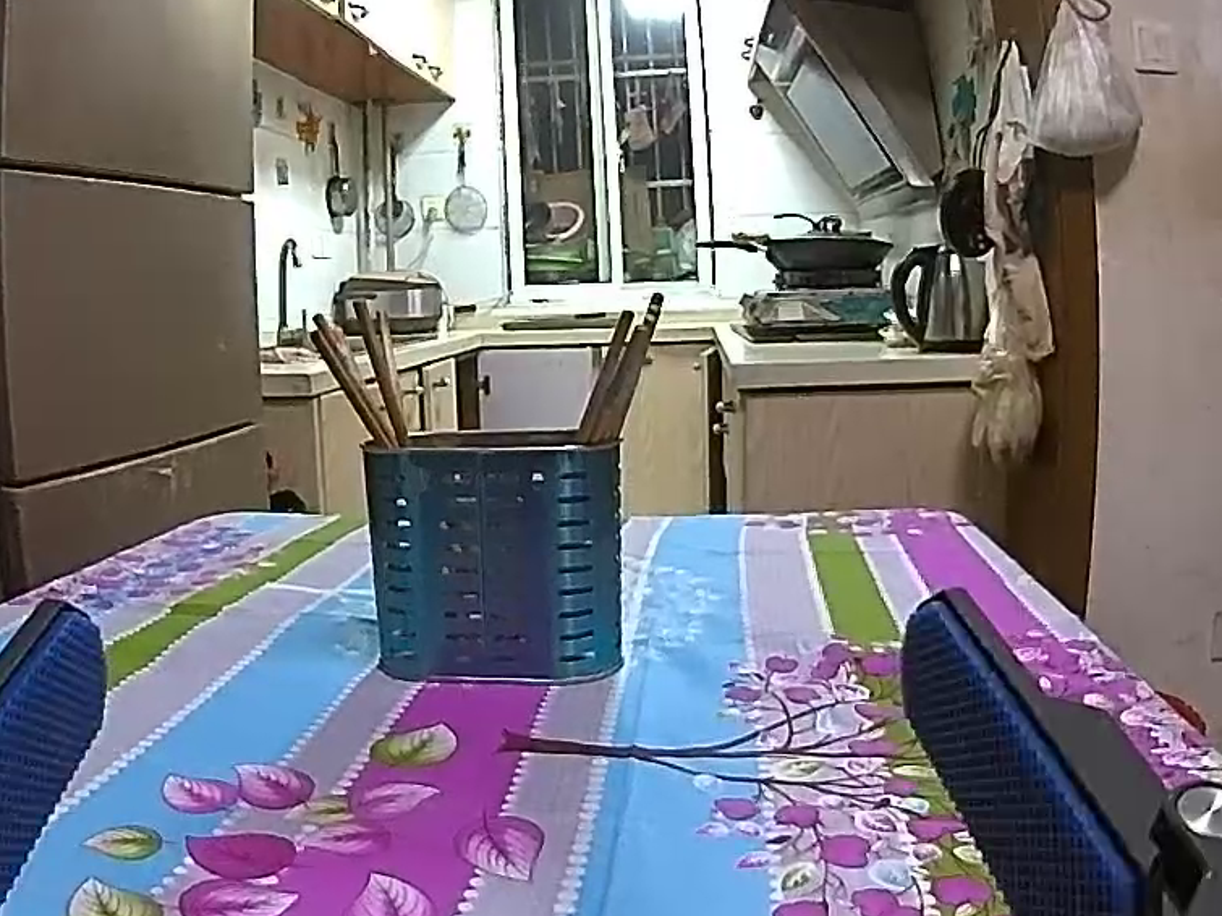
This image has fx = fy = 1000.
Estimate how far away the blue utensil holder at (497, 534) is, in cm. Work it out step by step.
Physical span ≈ 14.1 cm
Edges: (374, 559), (618, 556)
Span in pixels = √((618 − 374)² + (559 − 556)²) = 244 px
Depth = focal length × physical span ÷ span in pixels = 1000 × 14.1 ÷ 244 = 57.8 cm
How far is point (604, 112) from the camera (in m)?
3.80
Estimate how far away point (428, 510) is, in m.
0.56
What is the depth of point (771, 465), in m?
1.75
